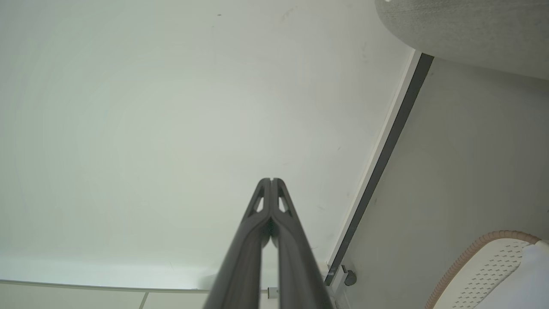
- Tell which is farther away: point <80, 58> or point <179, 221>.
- Point <179, 221>
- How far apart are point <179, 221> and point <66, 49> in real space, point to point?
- 633 mm
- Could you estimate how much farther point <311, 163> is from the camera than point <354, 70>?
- 158 mm
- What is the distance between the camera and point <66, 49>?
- 502 mm
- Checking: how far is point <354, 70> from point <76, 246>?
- 1283 mm
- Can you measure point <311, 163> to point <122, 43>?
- 628 mm
